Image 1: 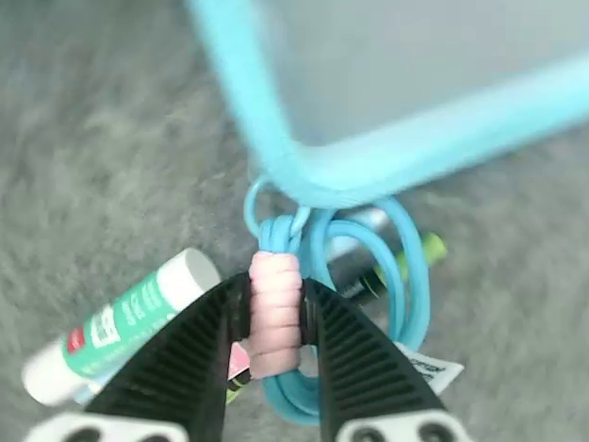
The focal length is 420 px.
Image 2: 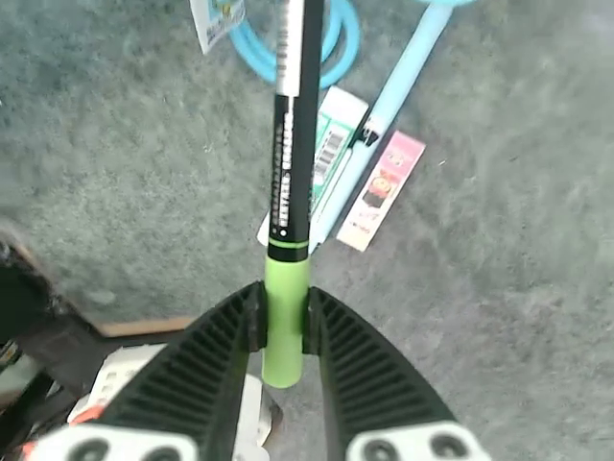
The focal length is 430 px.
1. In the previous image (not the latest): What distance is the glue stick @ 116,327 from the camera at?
149mm
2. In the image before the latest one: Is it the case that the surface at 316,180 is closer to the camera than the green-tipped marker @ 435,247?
yes
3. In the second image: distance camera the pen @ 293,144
111mm
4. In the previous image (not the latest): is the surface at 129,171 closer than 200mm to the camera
yes
